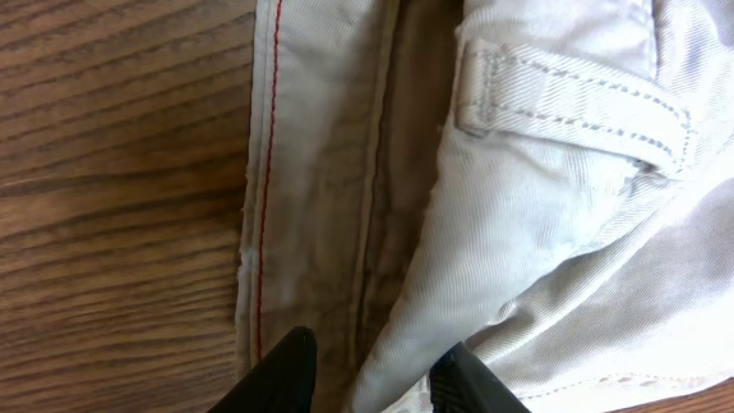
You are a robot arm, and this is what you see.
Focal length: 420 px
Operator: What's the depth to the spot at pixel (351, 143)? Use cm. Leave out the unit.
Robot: 12.6
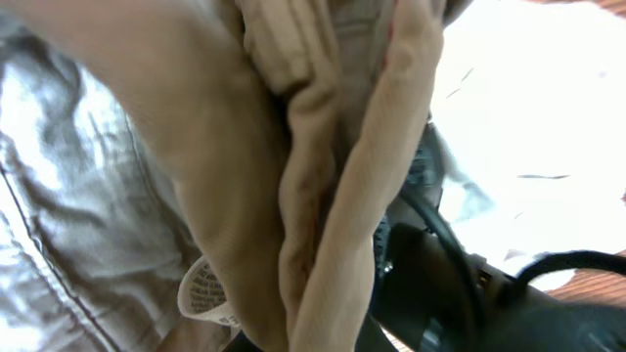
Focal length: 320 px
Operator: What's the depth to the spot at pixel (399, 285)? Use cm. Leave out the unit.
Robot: 15.2
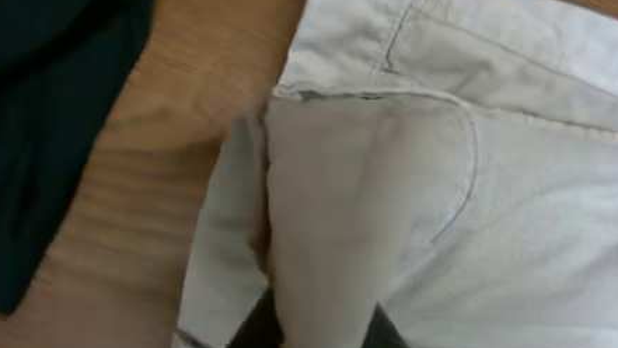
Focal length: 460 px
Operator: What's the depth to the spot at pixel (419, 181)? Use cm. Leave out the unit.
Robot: 21.5
